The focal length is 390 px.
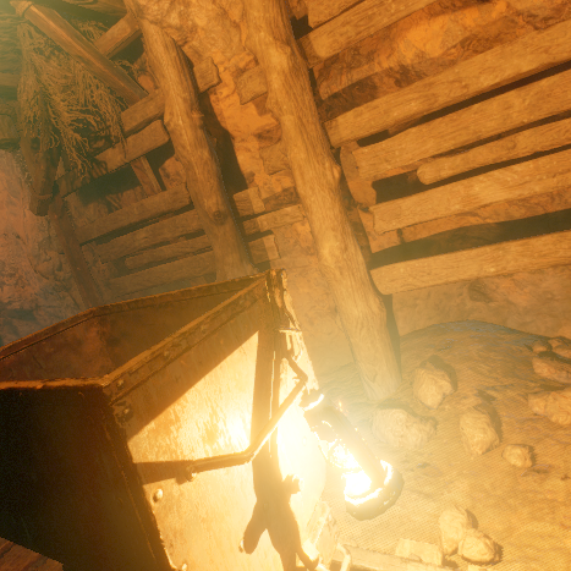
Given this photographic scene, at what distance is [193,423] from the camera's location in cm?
119

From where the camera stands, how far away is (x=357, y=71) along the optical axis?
11.0ft

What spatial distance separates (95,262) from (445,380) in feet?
16.2

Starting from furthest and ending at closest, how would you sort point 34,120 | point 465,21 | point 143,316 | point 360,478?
point 34,120, point 465,21, point 143,316, point 360,478

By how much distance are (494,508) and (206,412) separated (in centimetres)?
190

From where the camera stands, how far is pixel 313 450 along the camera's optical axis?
1.78m

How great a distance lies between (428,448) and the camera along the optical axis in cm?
284

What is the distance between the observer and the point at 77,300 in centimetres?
627

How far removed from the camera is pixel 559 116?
2956mm

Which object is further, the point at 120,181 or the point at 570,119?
the point at 120,181

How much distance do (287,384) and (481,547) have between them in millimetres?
1263

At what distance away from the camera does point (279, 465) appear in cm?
145

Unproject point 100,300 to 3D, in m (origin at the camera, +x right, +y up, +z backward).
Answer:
(-2.58, -0.19, -5.29)

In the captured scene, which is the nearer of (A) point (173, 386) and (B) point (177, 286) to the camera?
(A) point (173, 386)

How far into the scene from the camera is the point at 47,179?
457 centimetres

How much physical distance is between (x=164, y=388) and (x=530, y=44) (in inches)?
119

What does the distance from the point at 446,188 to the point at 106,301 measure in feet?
16.6

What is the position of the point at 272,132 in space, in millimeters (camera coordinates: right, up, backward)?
(-146, 1550, -3801)

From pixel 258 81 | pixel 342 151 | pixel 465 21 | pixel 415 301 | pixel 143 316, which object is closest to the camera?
pixel 143 316

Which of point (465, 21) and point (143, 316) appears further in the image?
point (465, 21)

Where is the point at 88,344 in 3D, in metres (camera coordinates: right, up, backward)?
(-1.25, -0.36, -2.42)

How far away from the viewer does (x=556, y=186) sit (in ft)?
9.06

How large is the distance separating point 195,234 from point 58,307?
12.8 feet
